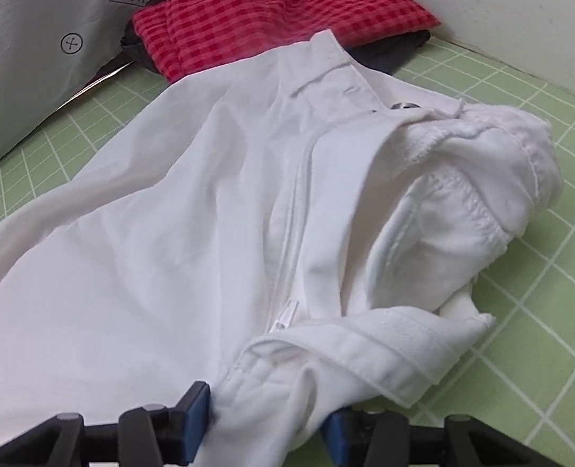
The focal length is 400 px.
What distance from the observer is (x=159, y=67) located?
330 millimetres

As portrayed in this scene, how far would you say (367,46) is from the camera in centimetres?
34.6

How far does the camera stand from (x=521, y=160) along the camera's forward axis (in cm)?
14.8

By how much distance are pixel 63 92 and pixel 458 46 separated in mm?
465

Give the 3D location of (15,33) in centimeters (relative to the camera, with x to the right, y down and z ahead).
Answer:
(-29.7, -24.3, 33.0)

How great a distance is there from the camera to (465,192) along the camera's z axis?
0.135 m

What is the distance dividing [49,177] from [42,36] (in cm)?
18.2

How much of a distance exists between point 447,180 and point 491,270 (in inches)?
3.46

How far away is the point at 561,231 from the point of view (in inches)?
8.00

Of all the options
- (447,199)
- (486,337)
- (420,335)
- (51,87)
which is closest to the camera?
(420,335)

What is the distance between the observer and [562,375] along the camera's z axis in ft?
0.489

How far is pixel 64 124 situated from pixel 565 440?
0.549 m

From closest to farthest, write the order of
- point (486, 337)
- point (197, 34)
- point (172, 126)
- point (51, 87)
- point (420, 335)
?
point (420, 335), point (486, 337), point (172, 126), point (197, 34), point (51, 87)

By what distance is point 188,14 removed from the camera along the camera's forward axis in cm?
32.6

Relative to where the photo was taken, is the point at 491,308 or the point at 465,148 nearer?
the point at 465,148

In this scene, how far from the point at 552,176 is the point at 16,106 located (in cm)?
52.1

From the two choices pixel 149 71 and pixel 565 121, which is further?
pixel 149 71

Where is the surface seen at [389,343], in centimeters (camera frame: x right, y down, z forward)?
(3.1, 3.2, 11.2)

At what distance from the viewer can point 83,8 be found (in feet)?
1.220

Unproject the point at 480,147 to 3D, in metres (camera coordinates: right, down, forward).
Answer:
(0.076, -0.036, 0.142)

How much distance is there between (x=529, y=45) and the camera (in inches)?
11.87

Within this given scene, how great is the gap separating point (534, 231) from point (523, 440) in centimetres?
12.4

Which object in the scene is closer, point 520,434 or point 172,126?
point 520,434
